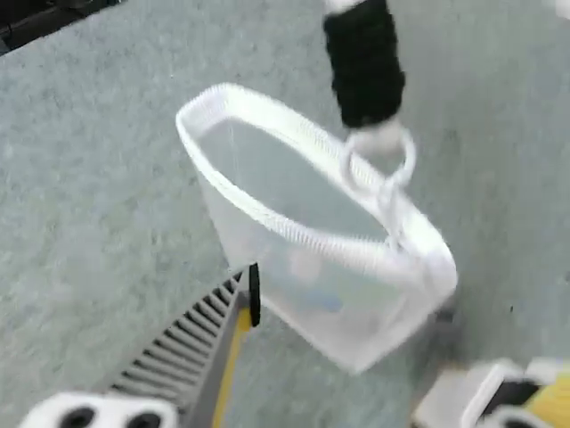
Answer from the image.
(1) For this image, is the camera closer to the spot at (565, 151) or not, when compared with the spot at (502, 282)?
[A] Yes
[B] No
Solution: [B]
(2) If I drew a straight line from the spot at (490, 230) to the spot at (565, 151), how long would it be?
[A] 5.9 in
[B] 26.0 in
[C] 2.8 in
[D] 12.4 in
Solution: [A]
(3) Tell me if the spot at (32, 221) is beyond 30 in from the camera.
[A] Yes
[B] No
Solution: [B]
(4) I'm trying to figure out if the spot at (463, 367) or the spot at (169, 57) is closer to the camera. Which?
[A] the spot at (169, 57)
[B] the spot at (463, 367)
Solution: [B]
